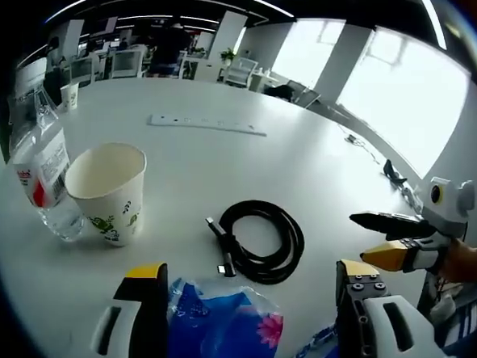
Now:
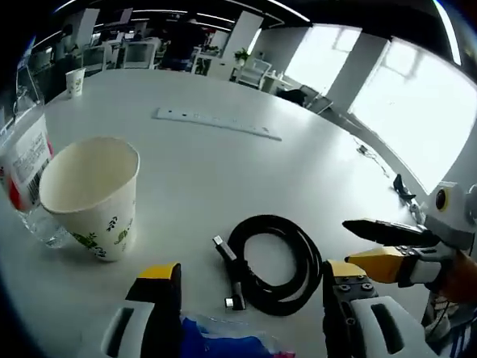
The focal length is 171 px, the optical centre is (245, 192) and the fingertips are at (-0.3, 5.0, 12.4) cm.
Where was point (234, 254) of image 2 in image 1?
[224, 230]
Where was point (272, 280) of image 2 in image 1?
[259, 252]
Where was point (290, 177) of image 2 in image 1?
[278, 168]
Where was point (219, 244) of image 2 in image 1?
[210, 222]
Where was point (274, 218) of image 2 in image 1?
[260, 203]
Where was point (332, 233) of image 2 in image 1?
[322, 217]
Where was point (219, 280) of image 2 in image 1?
[212, 252]
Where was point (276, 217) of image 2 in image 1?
[261, 202]
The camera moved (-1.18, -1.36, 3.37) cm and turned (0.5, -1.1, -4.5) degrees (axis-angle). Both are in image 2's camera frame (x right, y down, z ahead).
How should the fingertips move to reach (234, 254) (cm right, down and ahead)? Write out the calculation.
Match in image 1: (224, 230)
Lens distortion: too large to triangulate
Depth by eye ~ 14.4 cm
Right of the camera ~ -1.0 cm
Down from the camera ~ 5.5 cm
From the fingertips = (right, down, depth) - fingertips = (-1.0, 5.5, 14.4) - (-0.3, 5.0, 12.4) = (-0.7, 0.5, 2.0) cm
Between the fingers? no
